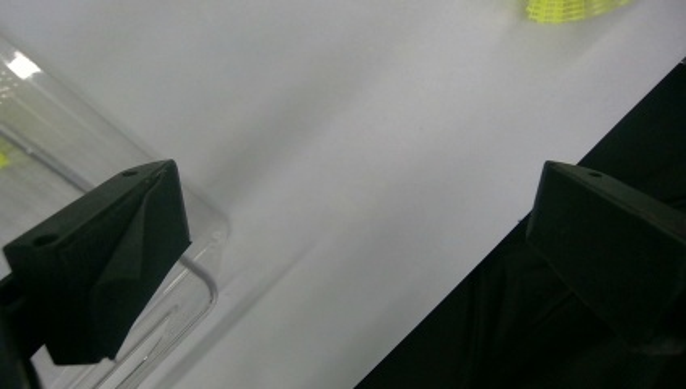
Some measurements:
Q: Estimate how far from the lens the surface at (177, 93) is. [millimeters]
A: 173 mm or so.
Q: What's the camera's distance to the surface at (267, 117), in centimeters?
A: Roughly 18.6 cm from the viewpoint.
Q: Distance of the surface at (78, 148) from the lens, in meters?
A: Its depth is about 0.168 m.
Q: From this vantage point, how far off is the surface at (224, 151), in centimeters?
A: The camera is 18.5 cm from the surface at (224, 151).
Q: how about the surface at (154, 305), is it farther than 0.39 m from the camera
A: no
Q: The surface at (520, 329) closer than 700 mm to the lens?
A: yes
